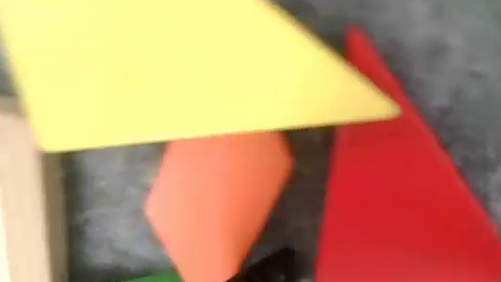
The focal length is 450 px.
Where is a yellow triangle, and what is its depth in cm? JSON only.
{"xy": [132, 50], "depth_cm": 7.5}
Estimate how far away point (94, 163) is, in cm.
10.8
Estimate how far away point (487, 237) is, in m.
0.101
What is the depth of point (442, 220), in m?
0.100
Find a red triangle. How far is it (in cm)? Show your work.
Position in the image: (410, 248)
Edges: (326, 199), (490, 222)
Size in pixels = √((490 − 326)² + (222 − 199)²) = 166 px
Real size ≈ 3.7 cm
Distance from the camera = focal length × real size / size in pixels = 450 × 3.7 / 166 = 10.0 cm
